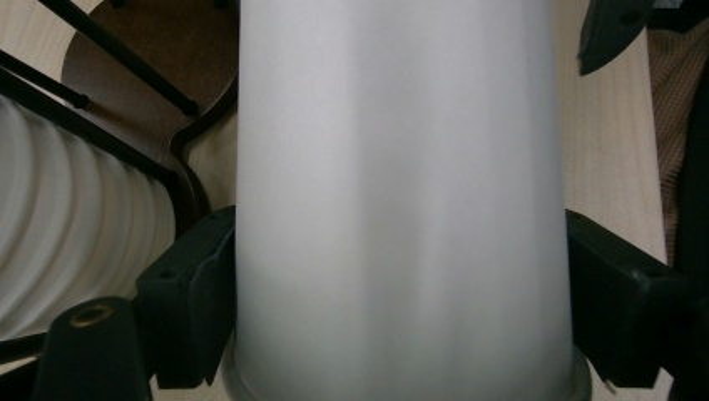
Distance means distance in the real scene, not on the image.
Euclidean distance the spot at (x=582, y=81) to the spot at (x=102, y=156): 204 millimetres.
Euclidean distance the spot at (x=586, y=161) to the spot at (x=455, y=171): 129 millimetres.
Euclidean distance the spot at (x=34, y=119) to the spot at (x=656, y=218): 225 millimetres.
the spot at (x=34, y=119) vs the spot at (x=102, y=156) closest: The spot at (x=34, y=119).
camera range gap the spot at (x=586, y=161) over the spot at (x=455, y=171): 97 millimetres.
